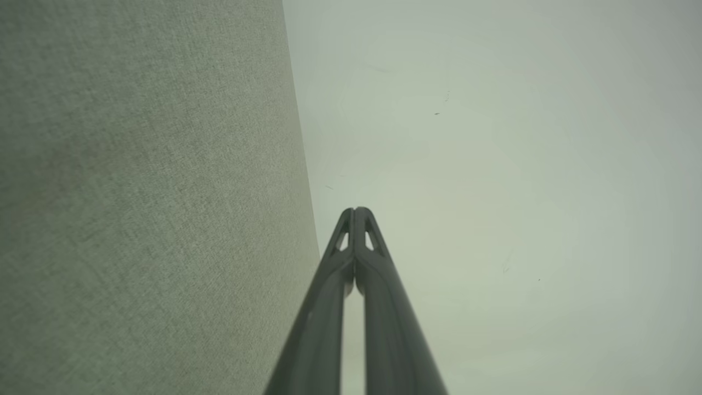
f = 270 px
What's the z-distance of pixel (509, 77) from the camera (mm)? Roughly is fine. 417
